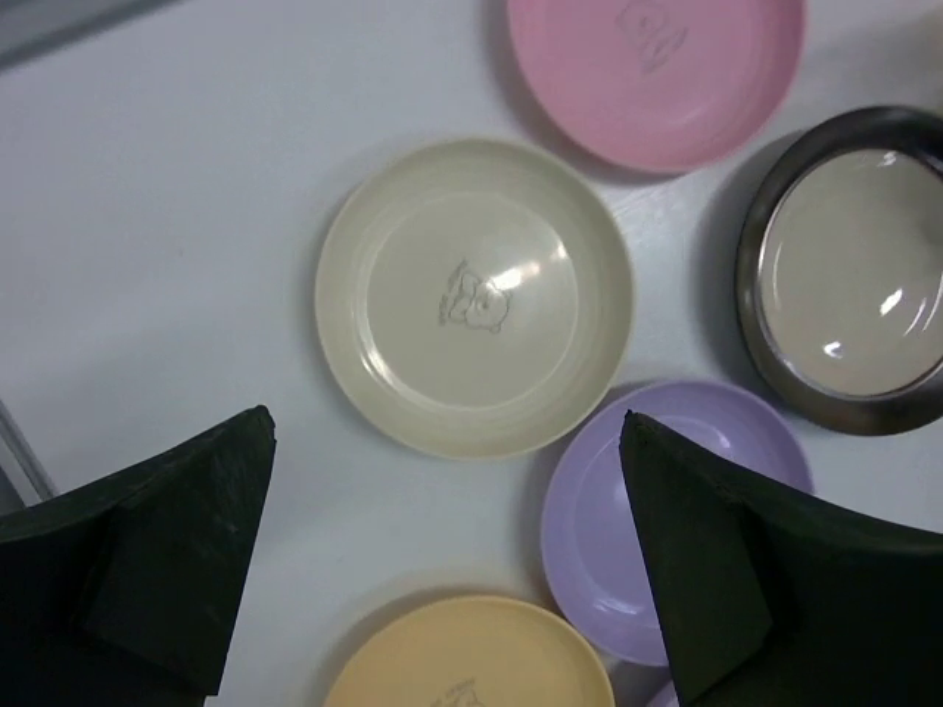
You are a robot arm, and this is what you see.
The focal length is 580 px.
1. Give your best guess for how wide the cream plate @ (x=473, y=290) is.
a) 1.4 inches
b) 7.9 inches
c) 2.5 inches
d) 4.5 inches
b
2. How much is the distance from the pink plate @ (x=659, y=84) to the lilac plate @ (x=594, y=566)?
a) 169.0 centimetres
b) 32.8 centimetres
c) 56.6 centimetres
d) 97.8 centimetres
b
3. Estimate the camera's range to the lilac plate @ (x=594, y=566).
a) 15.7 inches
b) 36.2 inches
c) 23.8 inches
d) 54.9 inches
a
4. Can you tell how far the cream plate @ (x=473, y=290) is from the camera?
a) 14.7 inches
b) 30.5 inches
a
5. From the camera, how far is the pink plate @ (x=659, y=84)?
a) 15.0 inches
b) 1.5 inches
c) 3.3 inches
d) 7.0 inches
a
